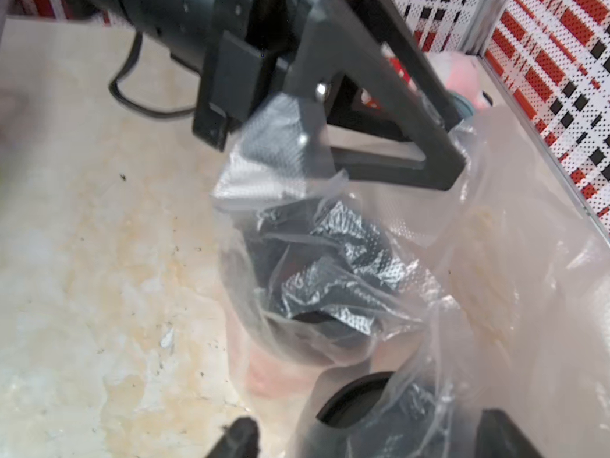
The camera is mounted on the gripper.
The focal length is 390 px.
Can you tell how far pixel <240, 106> is from the camera?
Approximately 0.161 m
How far is it from pixel <522, 258> over to pixel <240, 106>?
Approximately 0.431 m
Please tell me the depth of pixel <522, 258> as seen from the camera.
Approximately 0.458 m
I need the actual distance from pixel <235, 408> to pixel <144, 427>, not the on-screen one.
Approximately 0.065 m
Which is nearer in depth, pixel <81, 217> or pixel <144, 427>?
Pixel <144, 427>
Is pixel <14, 294> more in the foreground than pixel <548, 265>?
Yes
